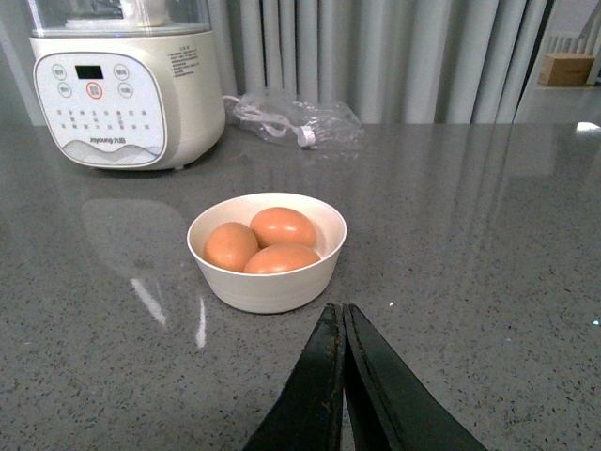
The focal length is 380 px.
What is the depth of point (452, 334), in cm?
24.8
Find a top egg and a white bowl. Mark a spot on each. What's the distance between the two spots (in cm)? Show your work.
Top egg: at (276, 225), depth ≈ 29.9 cm
White bowl: at (257, 293), depth ≈ 24.3 cm
Offset across the image ≈ 4.6 cm
Depth offset = 29.9 − 24.3 = 5.6 cm
Distance = √(offset across the image² + depth offset²) = √(4.6² + 5.6²) = 7.2 cm
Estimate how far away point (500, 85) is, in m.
0.672
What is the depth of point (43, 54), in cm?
40.1
